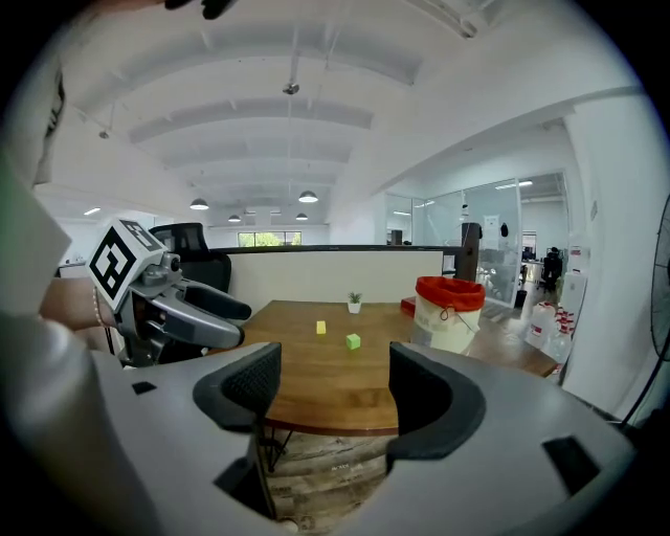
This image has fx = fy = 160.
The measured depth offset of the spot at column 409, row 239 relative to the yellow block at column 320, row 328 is three hundred fifty centimetres.
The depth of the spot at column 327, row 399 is twenty-five centimetres.
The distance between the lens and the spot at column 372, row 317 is sixty-two centimetres.
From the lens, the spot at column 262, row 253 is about seventy-seven centimetres away.
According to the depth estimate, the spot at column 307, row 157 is three hundred seventy-seven centimetres from the camera.
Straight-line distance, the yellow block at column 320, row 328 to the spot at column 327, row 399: twenty-seven centimetres.
